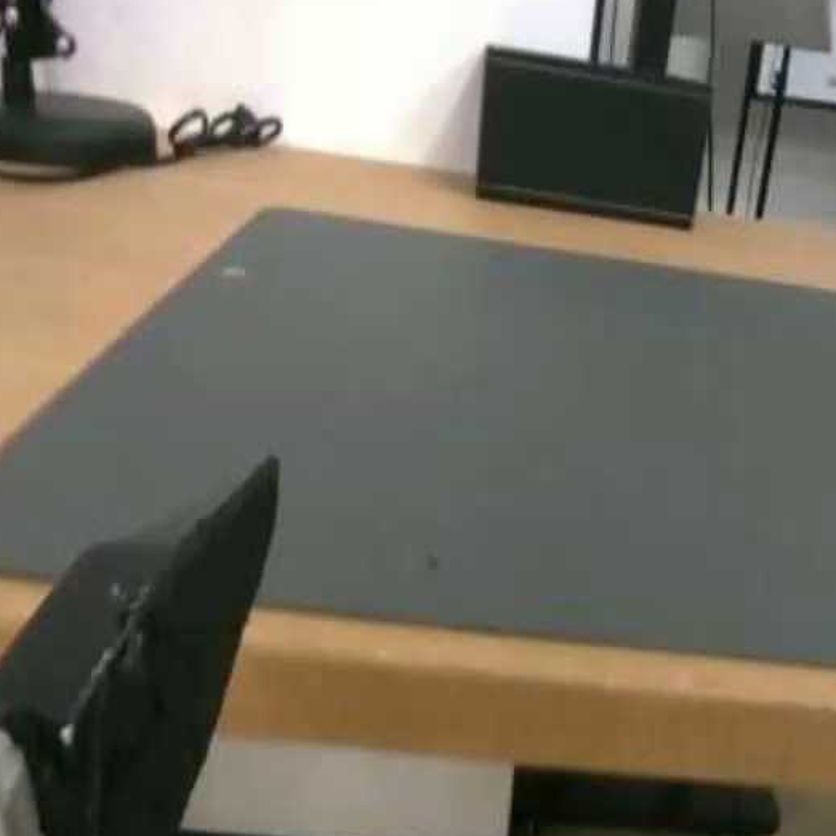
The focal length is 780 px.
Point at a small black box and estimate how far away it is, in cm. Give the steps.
Location: (580, 135)
Endpoints: (480, 120), (702, 154)
Apparent size = sqrt((702 - 480)**2 + (154 - 120)**2) = 225 px
True size ~ 20.1 cm
Depth = focal length * true size / apparent size = 780 * 20.1 / 225 = 69.7 cm
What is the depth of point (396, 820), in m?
1.12
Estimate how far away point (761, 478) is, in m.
0.33
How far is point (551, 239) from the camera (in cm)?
61.3
